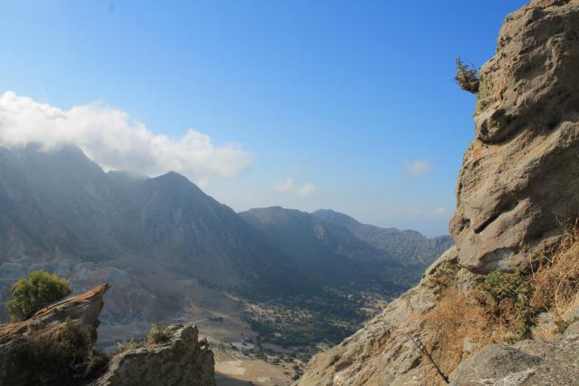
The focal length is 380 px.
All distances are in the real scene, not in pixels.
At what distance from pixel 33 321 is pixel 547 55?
1824 centimetres

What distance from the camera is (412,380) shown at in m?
9.97

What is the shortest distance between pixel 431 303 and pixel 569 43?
8989 millimetres

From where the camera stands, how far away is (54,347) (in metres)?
11.5

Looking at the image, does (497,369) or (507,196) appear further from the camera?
(507,196)

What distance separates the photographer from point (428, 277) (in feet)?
49.8

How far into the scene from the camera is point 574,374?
4988 mm

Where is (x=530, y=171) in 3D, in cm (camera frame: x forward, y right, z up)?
(926, 592, 52)

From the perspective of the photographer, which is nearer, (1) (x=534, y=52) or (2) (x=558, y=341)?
(2) (x=558, y=341)

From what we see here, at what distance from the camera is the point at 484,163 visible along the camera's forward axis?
444 inches

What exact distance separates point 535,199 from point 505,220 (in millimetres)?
874

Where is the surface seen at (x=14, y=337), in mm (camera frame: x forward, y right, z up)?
(11469, -8347, -4386)

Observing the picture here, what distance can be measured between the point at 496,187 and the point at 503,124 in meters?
1.90

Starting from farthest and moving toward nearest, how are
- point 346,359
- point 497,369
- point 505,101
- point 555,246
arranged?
1. point 346,359
2. point 505,101
3. point 555,246
4. point 497,369

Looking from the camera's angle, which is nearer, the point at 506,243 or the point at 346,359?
the point at 506,243

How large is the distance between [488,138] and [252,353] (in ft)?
230

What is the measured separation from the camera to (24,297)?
89.4 ft

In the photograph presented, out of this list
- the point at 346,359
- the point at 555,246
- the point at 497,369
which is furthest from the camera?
the point at 346,359

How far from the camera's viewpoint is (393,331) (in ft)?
46.5

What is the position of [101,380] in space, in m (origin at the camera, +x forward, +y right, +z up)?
(10.80, -5.37, -5.35)

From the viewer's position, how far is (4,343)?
11.1 metres

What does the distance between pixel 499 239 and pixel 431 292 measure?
5.57m

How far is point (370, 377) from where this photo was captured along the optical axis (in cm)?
1232
